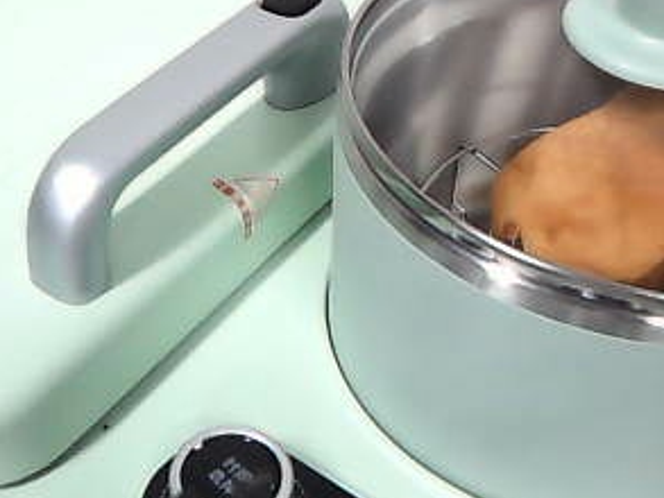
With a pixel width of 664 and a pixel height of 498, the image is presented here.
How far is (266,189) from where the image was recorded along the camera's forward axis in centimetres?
33.1

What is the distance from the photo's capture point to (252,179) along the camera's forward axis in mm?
330

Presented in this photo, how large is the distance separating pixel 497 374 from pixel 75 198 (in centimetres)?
11.9

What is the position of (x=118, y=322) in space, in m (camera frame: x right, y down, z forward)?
(-0.061, 0.021, 0.287)

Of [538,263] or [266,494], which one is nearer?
[538,263]

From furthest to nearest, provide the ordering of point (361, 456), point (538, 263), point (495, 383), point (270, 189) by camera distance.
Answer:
point (270, 189), point (361, 456), point (495, 383), point (538, 263)

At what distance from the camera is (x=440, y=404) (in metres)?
0.272

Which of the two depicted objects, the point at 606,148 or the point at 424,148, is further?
the point at 424,148

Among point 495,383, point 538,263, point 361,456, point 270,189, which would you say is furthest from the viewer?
point 270,189

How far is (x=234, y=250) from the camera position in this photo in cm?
32.4

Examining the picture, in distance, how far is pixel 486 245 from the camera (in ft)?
0.770

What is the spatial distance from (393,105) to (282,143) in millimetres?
55

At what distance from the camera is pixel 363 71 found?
0.942 ft

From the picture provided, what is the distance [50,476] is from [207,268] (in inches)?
3.09

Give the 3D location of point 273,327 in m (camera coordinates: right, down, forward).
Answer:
(-0.019, 0.025, 0.328)

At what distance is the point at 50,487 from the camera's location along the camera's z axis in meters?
0.280

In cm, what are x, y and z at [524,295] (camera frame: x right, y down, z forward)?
(4.2, 1.0, 23.4)

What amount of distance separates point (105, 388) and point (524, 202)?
5.01 inches

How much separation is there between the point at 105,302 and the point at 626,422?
141 mm

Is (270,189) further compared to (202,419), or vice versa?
(270,189)

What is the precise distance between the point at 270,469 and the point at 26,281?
0.091 m

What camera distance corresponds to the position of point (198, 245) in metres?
0.310

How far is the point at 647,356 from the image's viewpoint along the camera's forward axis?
0.232 m
